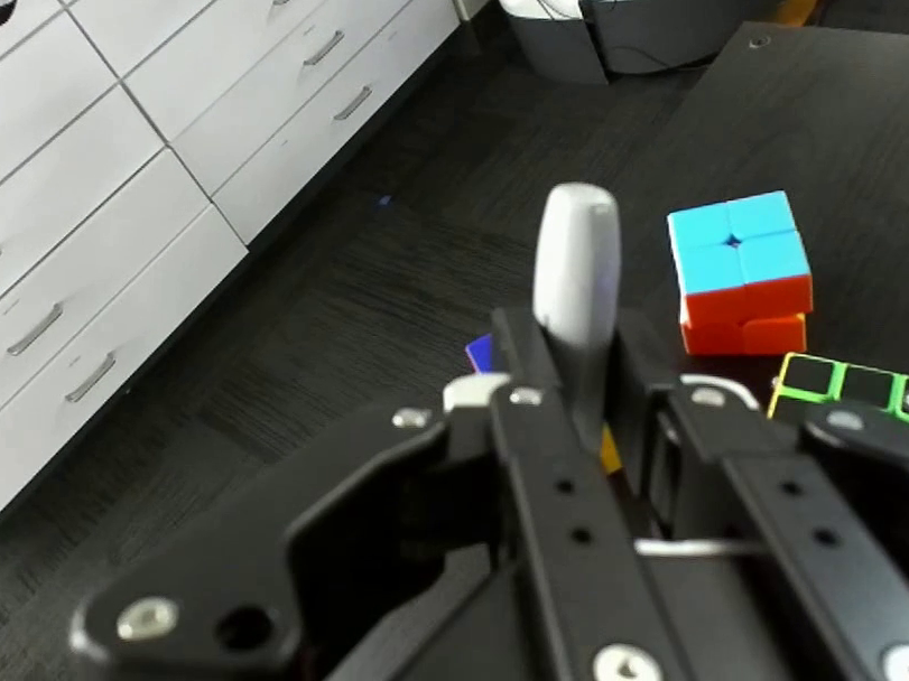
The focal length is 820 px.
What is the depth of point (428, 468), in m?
0.116
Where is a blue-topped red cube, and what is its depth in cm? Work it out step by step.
Position in the image: (742, 273)
Opposite edges: (733, 199), (752, 354)
Apparent size = sqrt((752 - 733)^2 + (354 - 199)^2) = 156 px
Real size ≈ 7.3 cm
Distance = focal length * real size / apparent size = 820 * 7.3 / 156 = 38.4 cm
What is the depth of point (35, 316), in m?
1.553
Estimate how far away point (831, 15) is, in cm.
183.0
